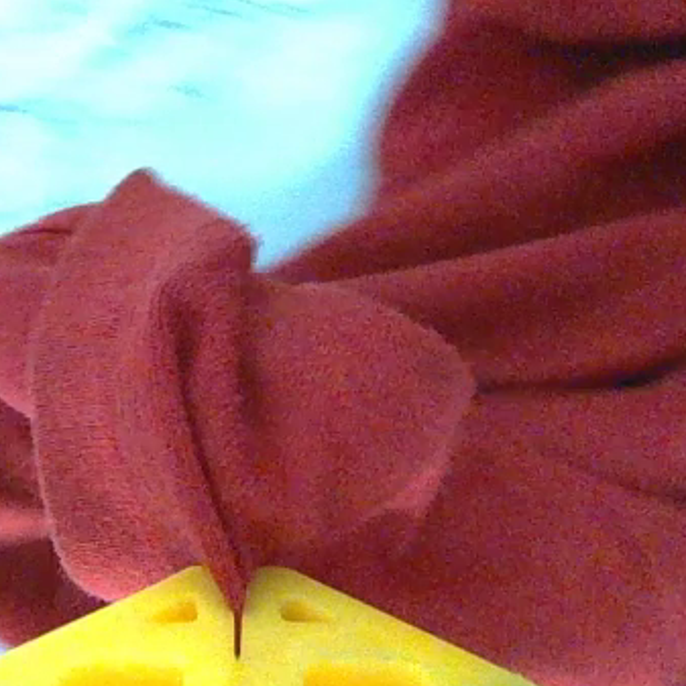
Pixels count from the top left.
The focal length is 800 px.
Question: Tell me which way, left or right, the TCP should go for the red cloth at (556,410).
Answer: Right

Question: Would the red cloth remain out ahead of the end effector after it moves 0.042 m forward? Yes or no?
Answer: Yes

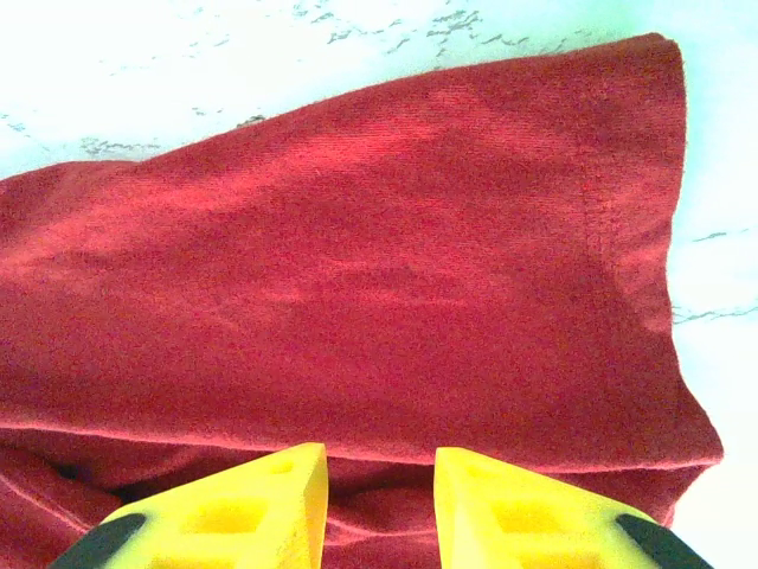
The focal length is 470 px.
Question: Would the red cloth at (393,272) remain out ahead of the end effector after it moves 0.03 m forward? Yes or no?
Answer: Yes

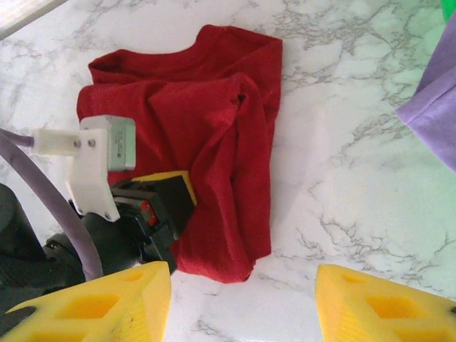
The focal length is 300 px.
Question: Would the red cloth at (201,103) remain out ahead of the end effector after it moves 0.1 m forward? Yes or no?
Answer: Yes

